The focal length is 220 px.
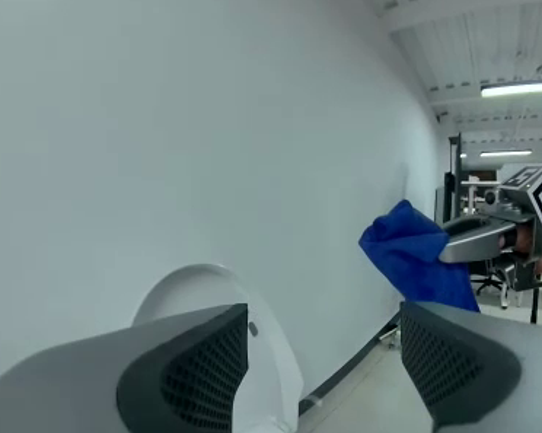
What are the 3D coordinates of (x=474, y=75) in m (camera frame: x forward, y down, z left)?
(1.476, -1.599, -2.178)

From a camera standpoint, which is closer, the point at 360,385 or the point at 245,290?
the point at 245,290

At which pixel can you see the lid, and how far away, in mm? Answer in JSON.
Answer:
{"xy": [274, 362], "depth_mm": 553}

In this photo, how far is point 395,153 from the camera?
132.2 cm

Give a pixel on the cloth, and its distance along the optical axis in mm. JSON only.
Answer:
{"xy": [414, 252], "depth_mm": 213}

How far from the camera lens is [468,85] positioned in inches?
65.74

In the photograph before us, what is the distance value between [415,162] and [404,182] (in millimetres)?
430

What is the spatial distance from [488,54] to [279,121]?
2477mm

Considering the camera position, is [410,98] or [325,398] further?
[410,98]

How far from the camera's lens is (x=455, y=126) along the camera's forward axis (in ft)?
8.567

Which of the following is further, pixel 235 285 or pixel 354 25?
pixel 354 25

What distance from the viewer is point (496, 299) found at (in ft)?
5.193

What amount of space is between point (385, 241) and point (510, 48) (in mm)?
2737

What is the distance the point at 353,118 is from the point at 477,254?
3.113 feet

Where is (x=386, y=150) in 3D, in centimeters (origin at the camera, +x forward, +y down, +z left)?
(122.2, -42.0, -72.4)

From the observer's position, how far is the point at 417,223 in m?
0.217

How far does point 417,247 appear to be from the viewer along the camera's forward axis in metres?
0.212

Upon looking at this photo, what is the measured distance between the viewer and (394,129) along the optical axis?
1299mm

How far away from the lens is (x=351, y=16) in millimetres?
948
